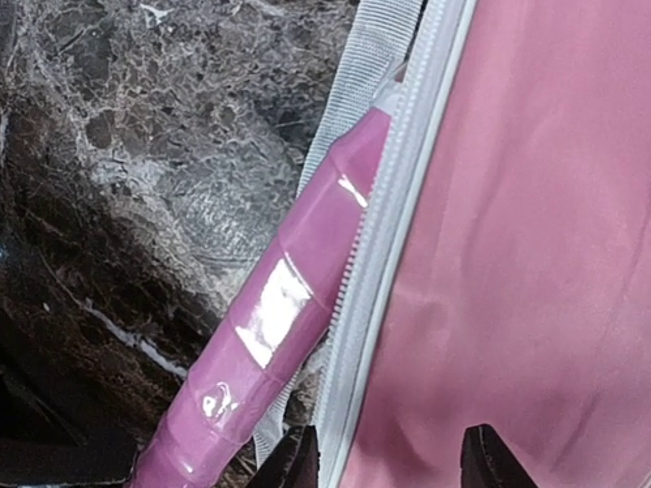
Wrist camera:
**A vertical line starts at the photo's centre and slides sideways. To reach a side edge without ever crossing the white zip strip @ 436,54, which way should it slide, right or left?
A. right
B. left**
B

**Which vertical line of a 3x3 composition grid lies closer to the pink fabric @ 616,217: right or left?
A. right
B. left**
A

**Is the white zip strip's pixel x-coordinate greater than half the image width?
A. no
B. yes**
B

